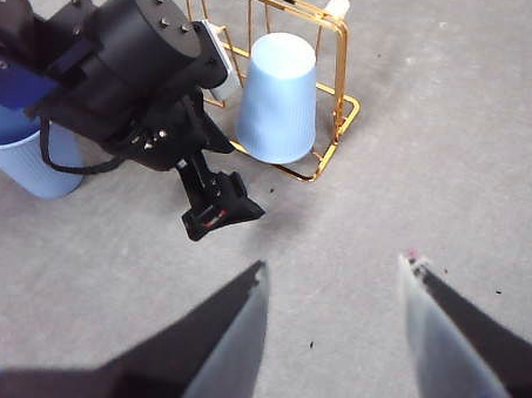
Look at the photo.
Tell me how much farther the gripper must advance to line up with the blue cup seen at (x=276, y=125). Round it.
0.35 metres
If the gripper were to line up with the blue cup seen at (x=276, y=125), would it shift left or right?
left
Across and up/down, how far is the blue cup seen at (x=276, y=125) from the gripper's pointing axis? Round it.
left by 0.06 metres; down by 0.06 metres
